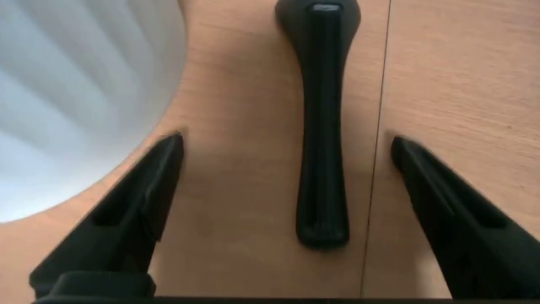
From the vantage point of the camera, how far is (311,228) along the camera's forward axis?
12.0 cm

